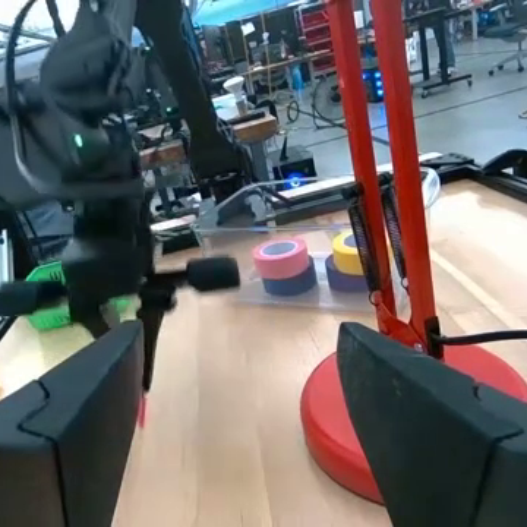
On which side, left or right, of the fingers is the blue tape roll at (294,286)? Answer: right
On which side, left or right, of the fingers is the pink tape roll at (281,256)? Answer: right
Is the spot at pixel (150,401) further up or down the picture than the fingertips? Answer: down
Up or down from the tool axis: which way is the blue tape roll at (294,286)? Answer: down
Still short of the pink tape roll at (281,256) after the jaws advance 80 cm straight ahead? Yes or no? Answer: no
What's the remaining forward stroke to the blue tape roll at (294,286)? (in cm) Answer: 35.9 cm
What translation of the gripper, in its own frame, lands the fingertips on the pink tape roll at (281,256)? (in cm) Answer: 7.1 cm to the right, 10.7 cm down and 35.2 cm forward
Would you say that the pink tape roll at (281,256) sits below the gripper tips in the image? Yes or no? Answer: no
